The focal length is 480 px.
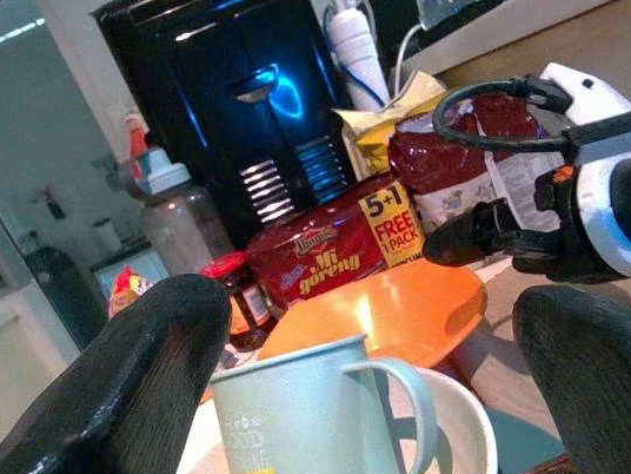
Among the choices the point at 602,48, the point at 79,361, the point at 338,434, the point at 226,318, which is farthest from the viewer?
the point at 602,48

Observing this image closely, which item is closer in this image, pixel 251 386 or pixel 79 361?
pixel 79 361

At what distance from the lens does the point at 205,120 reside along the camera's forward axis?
66.0cm

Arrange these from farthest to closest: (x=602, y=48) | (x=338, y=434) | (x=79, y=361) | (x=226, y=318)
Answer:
1. (x=602, y=48)
2. (x=338, y=434)
3. (x=226, y=318)
4. (x=79, y=361)

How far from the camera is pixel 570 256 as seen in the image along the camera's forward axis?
22.1 cm

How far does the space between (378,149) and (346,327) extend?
0.25 metres

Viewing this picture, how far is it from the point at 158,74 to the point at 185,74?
0.115 ft

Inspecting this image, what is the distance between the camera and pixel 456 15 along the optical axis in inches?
22.86

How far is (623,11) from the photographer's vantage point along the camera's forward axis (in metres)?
0.36

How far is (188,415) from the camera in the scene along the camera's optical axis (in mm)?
83

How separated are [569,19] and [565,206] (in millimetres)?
278

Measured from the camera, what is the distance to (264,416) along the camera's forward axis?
201 mm

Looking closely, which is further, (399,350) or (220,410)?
(399,350)

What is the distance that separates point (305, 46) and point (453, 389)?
55.5 centimetres

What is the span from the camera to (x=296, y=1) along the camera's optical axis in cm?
64.8

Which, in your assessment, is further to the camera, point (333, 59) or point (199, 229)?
point (333, 59)

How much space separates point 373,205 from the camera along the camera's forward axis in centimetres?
49.1

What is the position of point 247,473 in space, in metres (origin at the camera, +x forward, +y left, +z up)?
(0.201, 0.029, -0.101)

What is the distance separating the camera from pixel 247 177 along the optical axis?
67.8 cm

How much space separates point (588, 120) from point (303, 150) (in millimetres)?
483

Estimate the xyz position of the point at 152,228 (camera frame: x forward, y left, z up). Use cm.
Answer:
(58.5, 19.6, 1.0)

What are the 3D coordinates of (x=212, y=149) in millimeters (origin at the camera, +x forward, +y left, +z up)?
(667, 141, 119)

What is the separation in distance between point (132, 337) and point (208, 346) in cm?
2.0
